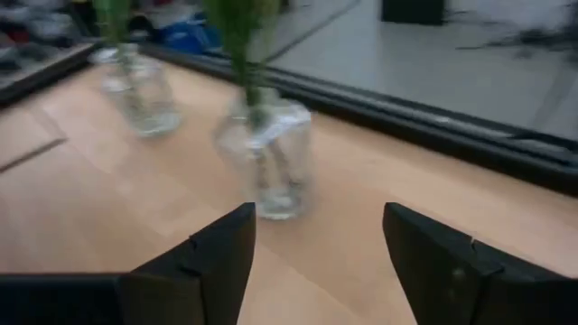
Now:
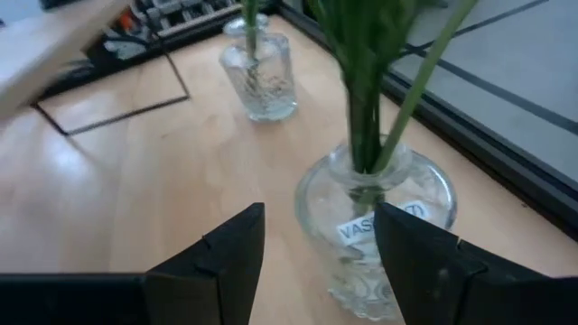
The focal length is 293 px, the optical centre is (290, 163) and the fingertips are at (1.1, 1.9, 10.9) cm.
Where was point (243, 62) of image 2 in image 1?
[122, 86]
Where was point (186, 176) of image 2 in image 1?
[97, 197]
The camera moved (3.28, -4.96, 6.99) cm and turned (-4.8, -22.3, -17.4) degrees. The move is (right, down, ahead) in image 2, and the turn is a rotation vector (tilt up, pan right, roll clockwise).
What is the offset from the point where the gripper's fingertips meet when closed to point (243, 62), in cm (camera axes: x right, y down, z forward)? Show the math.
In image 1: (122, 86)
Lens distortion: small
With the camera's turn undone = (122, 86) rotated by (4.8, 22.3, 17.4) degrees = (277, 43)
Parallax in x = 277 - 243 = 34 px
Pixels from centre = 277 - 290 = -13 px
Depth = (focal length * move right - pixels from centre * move ahead) / parallax = (293 * 3.28 - (-13) * 6.99) / 34 = (961.04 - (-90.87)) / 34 = 1051.91 / 34 = 30.9 cm
Right of the camera = (x - centre x) * depth / focal length = (243 - 290) * 30.9 / 293 = -5.0 cm
Down from the camera = (y - centre y) * depth / focal length = (62 - 163) * 30.9 / 293 = -10.7 cm
Offset = (right, down, depth) - fingertips = (-5.0, -10.7, 30.9) - (1.1, 1.9, 10.9) = (-6.1, -12.6, 20.0) cm
Between the fingers? no
